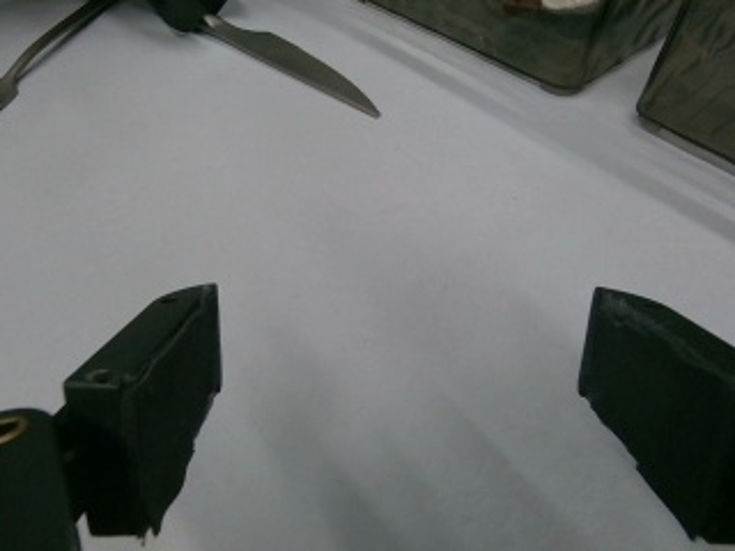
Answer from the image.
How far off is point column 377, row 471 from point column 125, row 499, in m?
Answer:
~0.071 m
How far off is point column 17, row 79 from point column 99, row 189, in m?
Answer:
~0.112 m
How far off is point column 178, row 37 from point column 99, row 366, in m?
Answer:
~0.257 m
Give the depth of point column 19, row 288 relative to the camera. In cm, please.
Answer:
Estimated at 16.4 cm.
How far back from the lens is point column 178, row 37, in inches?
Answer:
I'd say 10.5 in.
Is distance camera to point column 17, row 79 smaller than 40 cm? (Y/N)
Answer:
Y.
